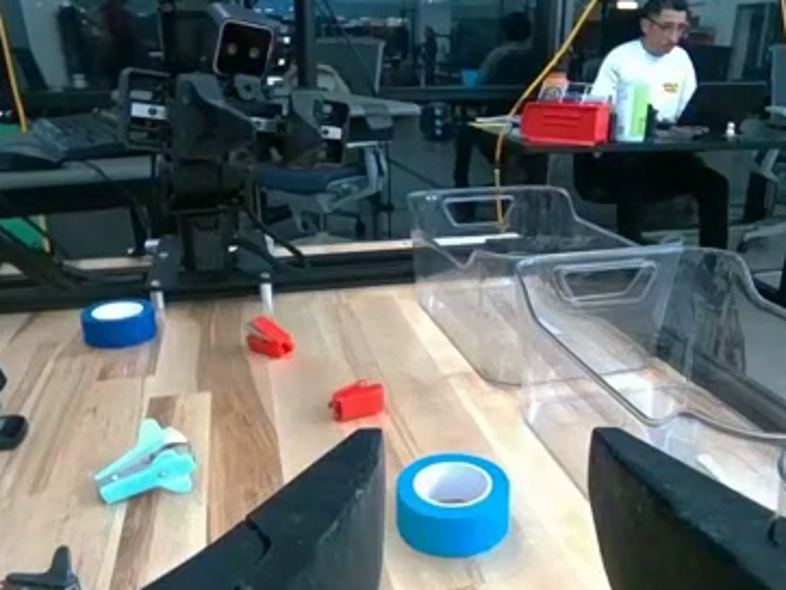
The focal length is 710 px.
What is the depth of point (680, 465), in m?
0.093
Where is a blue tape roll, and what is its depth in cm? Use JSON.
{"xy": [452, 484], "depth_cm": 38.4}
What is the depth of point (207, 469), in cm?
43.7
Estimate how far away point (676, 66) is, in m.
2.874
